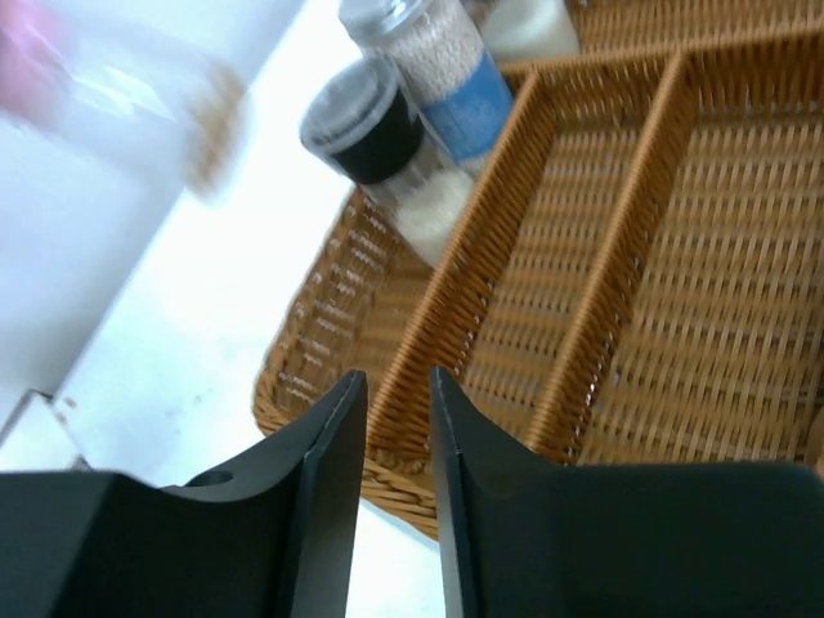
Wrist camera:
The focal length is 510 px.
Right now, the blue label is 20.3 centimetres from the gripper tips.
Laterally, the grey-lidded jar at pixel (453, 77) lies away from the gripper tips by 2.8 centimetres to the right.
The fingertips would draw even with the grey-lidded jar at pixel (453, 77) after a forward move of 19.5 centimetres.
